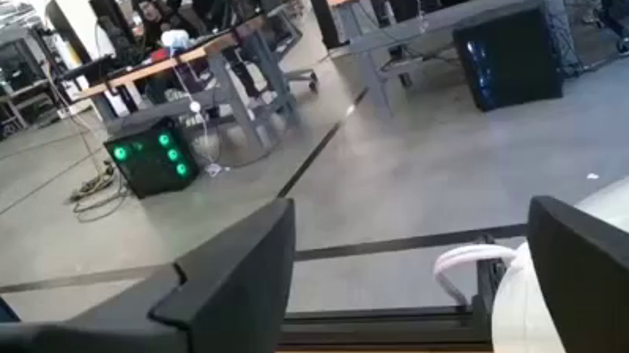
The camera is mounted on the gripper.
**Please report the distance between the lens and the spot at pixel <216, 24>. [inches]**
136.5 in

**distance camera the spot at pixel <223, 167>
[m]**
3.699 m

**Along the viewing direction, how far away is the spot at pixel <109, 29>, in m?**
4.020 m

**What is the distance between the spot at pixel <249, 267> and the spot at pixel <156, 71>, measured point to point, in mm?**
3548 mm

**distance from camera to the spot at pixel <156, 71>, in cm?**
341.0 cm

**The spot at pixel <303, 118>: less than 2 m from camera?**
no

